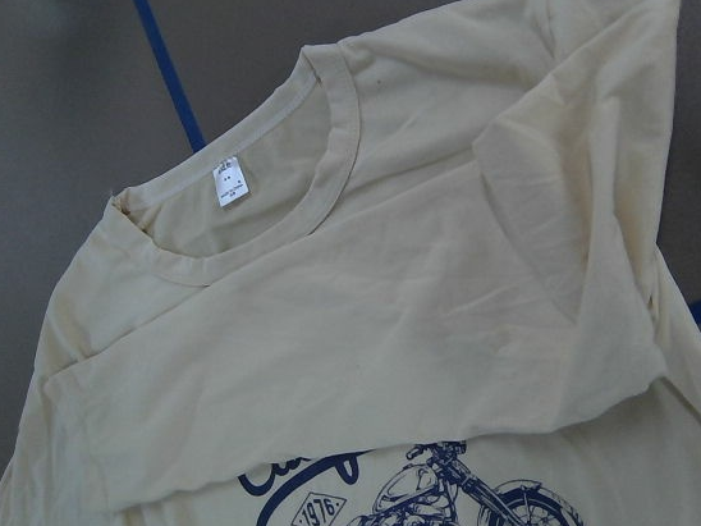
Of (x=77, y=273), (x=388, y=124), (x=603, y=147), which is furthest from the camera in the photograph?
(x=77, y=273)

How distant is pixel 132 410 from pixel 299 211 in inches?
6.87

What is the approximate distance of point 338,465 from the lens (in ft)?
1.080

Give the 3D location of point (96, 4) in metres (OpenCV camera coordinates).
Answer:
(-0.173, -0.176, 0.405)

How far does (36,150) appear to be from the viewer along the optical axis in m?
0.431

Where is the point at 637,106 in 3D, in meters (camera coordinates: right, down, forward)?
(0.122, -0.066, 0.250)

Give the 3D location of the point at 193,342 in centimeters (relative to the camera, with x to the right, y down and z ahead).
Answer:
(-9.7, 4.9, 36.8)

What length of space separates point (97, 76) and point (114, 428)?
0.237 meters

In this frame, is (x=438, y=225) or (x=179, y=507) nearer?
(x=438, y=225)

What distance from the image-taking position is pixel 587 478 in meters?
0.276

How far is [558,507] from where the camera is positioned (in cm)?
28.1

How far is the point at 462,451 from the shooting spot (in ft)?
0.986

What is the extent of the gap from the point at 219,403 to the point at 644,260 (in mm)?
247

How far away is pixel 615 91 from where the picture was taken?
25.0cm

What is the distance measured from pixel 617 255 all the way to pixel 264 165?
7.98 inches

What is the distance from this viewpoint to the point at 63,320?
1.335ft

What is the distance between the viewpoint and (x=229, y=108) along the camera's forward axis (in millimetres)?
361

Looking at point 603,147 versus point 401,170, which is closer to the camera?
point 603,147

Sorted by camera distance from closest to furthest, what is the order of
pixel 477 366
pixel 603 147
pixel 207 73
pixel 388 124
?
pixel 603 147 → pixel 477 366 → pixel 388 124 → pixel 207 73

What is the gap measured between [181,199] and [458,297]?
187 mm

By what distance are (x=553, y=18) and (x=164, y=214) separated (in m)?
0.252

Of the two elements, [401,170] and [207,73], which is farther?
[207,73]

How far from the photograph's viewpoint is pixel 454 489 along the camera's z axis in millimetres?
302
